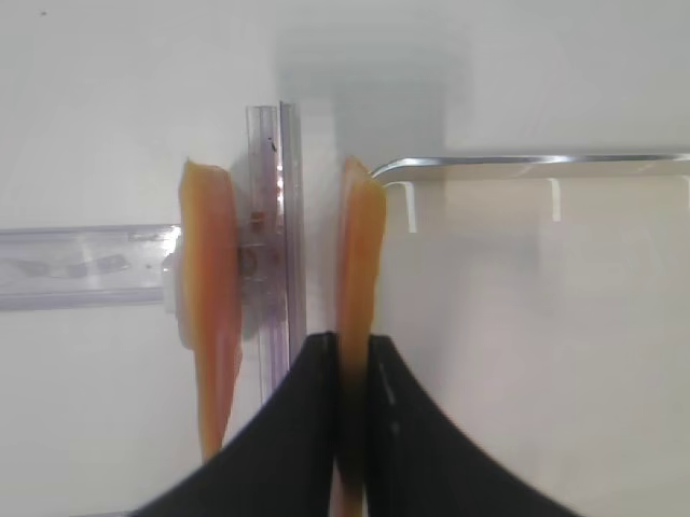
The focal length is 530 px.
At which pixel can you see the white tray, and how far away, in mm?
(518, 163), 238 mm

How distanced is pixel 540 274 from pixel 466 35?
0.384 ft

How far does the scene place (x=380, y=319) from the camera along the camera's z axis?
9.97 inches

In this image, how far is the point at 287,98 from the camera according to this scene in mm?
227

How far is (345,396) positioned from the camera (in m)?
0.102

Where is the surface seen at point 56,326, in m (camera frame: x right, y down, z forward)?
(-0.128, 0.041, 0.235)

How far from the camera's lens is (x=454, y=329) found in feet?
0.845

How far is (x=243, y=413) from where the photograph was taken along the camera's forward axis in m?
0.251

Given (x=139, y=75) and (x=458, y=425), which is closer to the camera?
(x=139, y=75)

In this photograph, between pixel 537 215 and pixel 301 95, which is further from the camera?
pixel 537 215

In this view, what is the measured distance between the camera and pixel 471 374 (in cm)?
26.3

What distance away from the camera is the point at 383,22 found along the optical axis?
0.740ft

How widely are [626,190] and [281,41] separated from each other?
0.573ft

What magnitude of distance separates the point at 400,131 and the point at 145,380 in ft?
0.532

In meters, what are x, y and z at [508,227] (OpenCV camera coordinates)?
(0.077, -0.003, 0.251)

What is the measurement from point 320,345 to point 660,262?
0.726ft

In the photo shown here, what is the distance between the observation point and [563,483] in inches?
10.96

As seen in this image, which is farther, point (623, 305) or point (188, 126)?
point (623, 305)
